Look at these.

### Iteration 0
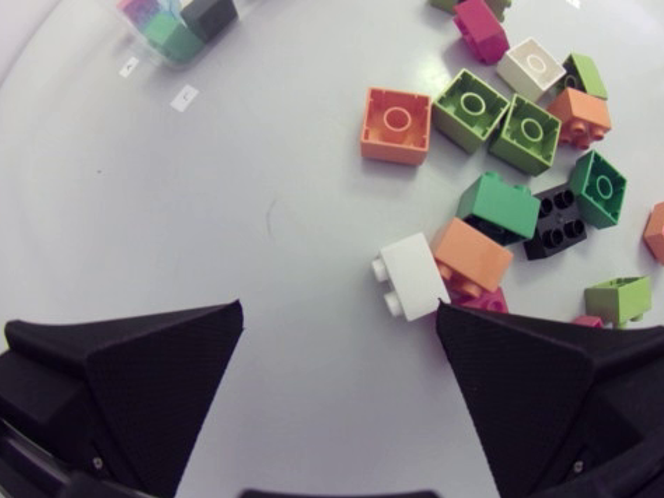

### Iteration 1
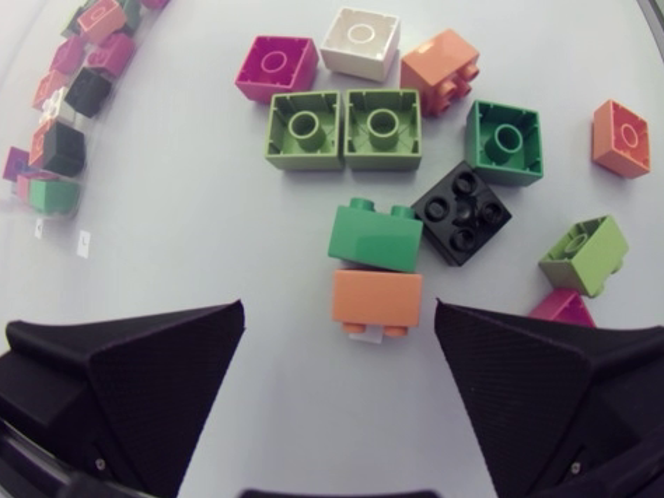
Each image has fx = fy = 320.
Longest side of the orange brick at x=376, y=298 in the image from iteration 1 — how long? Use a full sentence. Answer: The longest visible dimension of the orange brick at x=376, y=298 in the image from iteration 1 is 30 mm.
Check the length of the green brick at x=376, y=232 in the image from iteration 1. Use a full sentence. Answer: End to end, the green brick at x=376, y=232 in the image from iteration 1 spans about 32 mm.
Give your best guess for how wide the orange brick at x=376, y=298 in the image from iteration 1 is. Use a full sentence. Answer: Side to side, the width of the orange brick at x=376, y=298 in the image from iteration 1 is about 18 mm.
